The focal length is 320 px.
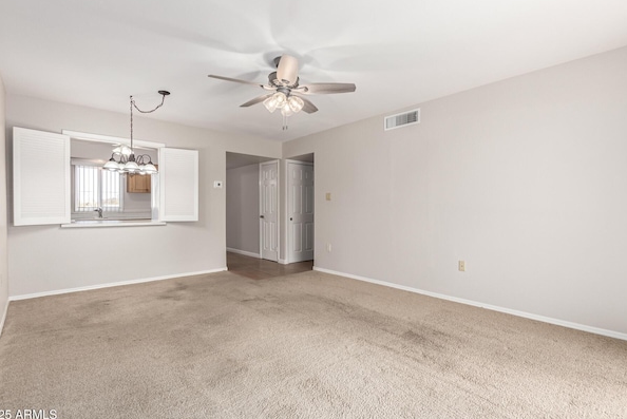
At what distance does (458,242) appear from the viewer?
380 centimetres

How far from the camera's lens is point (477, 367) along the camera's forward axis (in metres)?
2.22

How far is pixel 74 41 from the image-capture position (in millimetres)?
2682

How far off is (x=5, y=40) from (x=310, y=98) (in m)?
2.83

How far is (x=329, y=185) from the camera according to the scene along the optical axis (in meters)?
5.50

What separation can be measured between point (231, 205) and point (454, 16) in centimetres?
693

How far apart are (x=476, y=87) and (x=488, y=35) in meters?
1.16

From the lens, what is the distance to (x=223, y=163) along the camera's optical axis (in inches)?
223

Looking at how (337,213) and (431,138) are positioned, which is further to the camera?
(337,213)

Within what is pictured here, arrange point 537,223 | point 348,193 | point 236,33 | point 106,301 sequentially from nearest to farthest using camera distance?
point 236,33 < point 537,223 < point 106,301 < point 348,193

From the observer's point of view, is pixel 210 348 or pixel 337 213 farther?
pixel 337 213

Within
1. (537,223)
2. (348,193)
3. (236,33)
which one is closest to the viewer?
(236,33)

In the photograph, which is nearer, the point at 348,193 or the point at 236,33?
the point at 236,33

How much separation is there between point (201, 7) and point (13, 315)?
11.8ft

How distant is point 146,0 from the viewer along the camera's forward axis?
2.15m

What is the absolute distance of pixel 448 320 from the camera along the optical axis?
3.18 meters

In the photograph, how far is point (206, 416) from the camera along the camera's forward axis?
1725 mm

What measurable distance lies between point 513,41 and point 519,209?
163 cm

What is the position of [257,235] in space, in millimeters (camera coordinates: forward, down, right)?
(7344, 604, -1293)

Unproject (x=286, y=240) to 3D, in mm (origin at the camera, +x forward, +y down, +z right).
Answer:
(6442, 616, -541)

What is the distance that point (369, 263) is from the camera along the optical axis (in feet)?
15.9

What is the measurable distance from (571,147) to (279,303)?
3402mm

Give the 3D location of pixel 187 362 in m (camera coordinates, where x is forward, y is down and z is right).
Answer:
(2.32, 1.10, -0.91)
